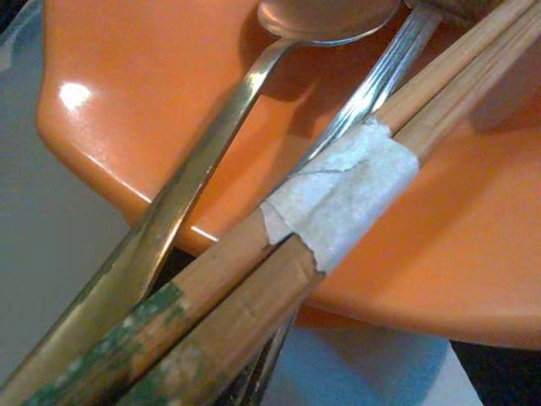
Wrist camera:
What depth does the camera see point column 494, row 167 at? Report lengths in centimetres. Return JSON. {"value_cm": 8.3}
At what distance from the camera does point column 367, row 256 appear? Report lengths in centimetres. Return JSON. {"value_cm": 6.9}
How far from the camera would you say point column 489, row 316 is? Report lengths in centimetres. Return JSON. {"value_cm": 6.1}
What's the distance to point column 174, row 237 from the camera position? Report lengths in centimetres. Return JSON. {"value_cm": 6.6}
